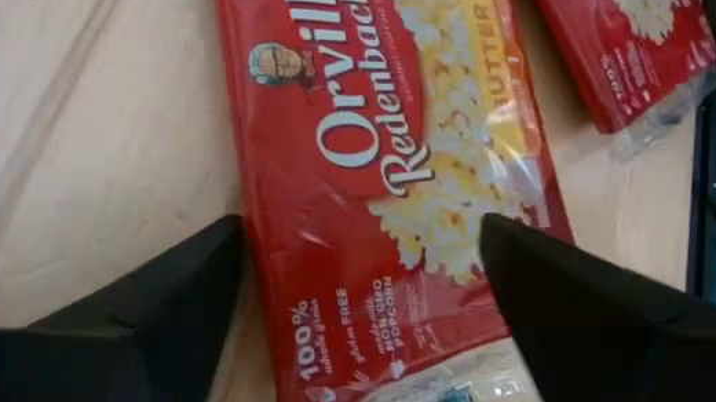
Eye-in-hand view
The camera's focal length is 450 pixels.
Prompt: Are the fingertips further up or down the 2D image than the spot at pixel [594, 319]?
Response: Up.

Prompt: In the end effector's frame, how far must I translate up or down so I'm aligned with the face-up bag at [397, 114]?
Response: Up 1.1 in.

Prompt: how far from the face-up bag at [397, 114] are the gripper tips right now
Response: About 1.2 in.

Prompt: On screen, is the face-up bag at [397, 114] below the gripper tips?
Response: No.

